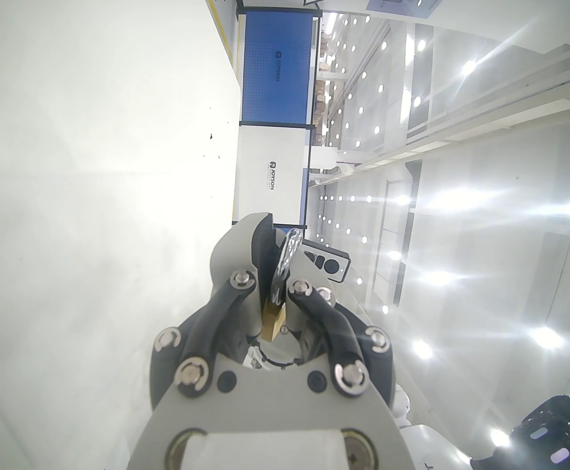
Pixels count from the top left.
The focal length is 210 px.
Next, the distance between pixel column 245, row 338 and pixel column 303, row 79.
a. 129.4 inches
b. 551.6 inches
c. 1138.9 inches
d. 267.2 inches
a
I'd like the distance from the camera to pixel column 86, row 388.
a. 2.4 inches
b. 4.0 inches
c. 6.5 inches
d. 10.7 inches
c
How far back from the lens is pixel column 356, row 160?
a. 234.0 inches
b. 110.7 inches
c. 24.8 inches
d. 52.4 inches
a
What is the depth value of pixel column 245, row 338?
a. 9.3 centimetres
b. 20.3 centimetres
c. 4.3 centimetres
a
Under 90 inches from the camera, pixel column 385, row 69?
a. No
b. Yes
a
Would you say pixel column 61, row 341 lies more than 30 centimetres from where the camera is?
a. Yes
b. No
b
